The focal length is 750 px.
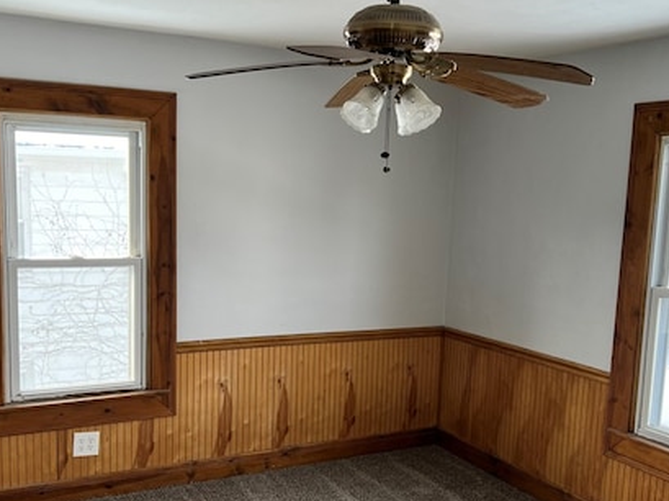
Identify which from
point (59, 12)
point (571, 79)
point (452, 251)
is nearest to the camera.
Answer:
point (571, 79)

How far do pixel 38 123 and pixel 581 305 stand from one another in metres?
2.80

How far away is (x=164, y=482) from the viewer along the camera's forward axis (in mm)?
3963

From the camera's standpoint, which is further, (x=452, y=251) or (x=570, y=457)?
(x=452, y=251)

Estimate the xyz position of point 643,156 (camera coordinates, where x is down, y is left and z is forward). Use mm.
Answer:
(-426, -1410, 3424)

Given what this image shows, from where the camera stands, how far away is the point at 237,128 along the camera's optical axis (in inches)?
159

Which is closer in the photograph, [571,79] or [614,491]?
[571,79]

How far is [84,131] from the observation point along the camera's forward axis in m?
3.66

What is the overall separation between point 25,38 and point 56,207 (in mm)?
773

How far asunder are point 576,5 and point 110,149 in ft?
7.34

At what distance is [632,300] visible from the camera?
3.47m

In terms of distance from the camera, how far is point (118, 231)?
12.4ft

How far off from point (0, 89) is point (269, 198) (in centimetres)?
143

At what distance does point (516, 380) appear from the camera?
417 centimetres

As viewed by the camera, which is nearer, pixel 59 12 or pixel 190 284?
pixel 59 12

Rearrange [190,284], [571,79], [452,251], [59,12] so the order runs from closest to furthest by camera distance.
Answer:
[571,79] < [59,12] < [190,284] < [452,251]

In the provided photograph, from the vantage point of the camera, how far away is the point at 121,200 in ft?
12.4

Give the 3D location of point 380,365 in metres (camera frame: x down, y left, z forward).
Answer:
(0.72, -0.29, 4.60)

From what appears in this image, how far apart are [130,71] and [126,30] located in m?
0.19

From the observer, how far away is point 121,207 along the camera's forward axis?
3.78 metres

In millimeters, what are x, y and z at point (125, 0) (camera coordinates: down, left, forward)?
(-995, 838, 3065)

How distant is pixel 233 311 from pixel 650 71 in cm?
239

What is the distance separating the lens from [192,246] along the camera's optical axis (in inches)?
156
